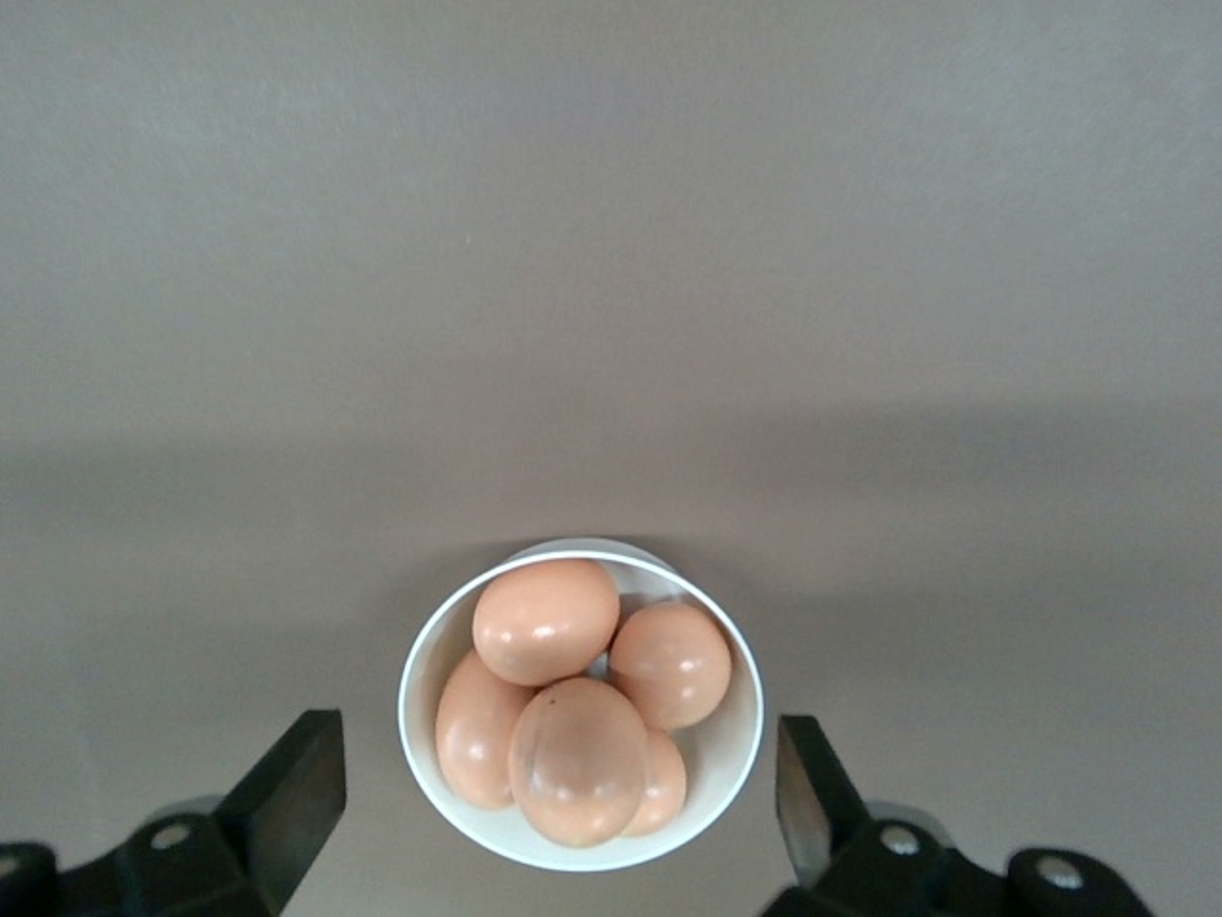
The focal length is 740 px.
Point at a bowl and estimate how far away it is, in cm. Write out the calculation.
Location: (718, 746)
Opposite edges: (462, 829), (701, 590)
Apparent span = √((701 - 462)² + (829 - 590)²) = 338 px
Physical span ≈ 11.3 cm
Distance = focal length × physical span / apparent span = 740 × 11.3 / 338 = 24.7 cm
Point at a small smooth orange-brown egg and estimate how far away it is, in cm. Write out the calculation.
Location: (482, 707)
Opposite edges: (465, 799), (491, 674)
Apparent span = √((491 - 465)² + (799 - 674)²) = 128 px
Physical span ≈ 4.1 cm
Distance = focal length × physical span / apparent span = 740 × 4.1 / 128 = 23.7 cm
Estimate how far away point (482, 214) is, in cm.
24.4
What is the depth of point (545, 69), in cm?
23.4
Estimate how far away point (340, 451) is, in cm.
26.2
